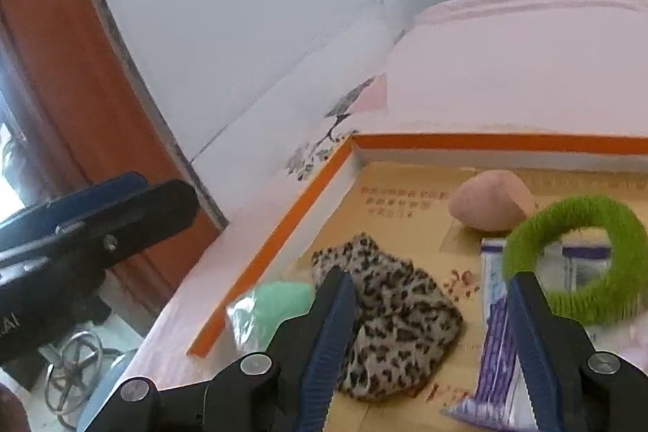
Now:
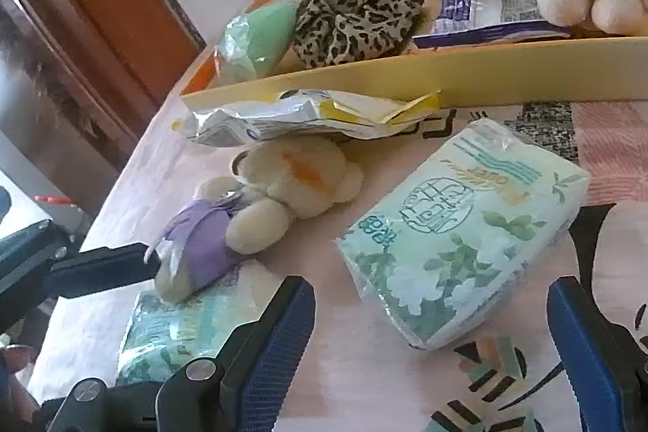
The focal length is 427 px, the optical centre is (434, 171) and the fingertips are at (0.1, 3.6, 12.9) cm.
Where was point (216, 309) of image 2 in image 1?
out of view
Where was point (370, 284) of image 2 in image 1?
out of view
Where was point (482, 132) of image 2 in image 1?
out of view
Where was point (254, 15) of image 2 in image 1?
[265, 286]
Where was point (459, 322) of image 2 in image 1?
out of view
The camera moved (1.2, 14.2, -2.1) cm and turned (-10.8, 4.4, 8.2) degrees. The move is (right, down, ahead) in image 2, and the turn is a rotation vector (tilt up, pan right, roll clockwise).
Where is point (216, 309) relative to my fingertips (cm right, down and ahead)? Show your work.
Match in image 1: out of view, so can't triangulate
Estimated depth ≈ 13.4 cm
Right of the camera ≈ -7.9 cm
Down from the camera ≈ 5.0 cm
Offset = (right, down, depth) − fingertips = (-7.9, 5.0, 13.4) − (0.1, 3.6, 12.9) = (-8.0, 1.4, 0.5) cm
Is that point where the fingertips would close? no
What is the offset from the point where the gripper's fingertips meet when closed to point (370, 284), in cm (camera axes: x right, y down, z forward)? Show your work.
Match in image 1: out of view, so can't triangulate
Estimated depth ≈ 12.9 cm
Right of the camera = (x − centre x) × depth ÷ focal length = (370 − 434) × 12.9 ÷ 427 = -1.9 cm
Down from the camera = (y − centre y) × depth ÷ focal length = (284 − 171) × 12.9 ÷ 427 = 3.4 cm
Offset = (right, down, depth) − fingertips = (-1.9, 3.4, 12.9) − (0.1, 3.6, 12.9) = (-2.0, -0.2, 0.0) cm
Is that point where the fingertips would close? maybe
